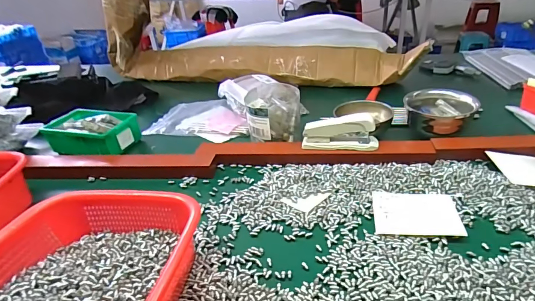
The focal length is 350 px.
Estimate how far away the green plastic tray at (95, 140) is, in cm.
66.8
